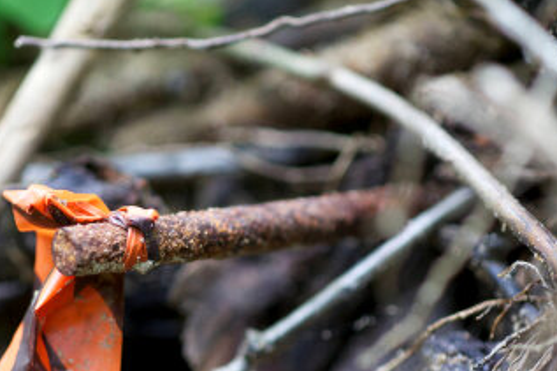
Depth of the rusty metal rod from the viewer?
approximately 272 mm

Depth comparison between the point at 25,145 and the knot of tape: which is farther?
the point at 25,145

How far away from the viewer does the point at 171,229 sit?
approximately 251 mm

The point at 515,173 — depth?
approximately 318 mm

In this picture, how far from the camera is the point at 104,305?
approximately 255 mm

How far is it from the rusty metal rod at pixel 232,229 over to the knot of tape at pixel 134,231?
approximately 42 mm

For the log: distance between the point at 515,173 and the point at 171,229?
approximately 144 mm

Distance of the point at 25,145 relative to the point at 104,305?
approximately 111 mm

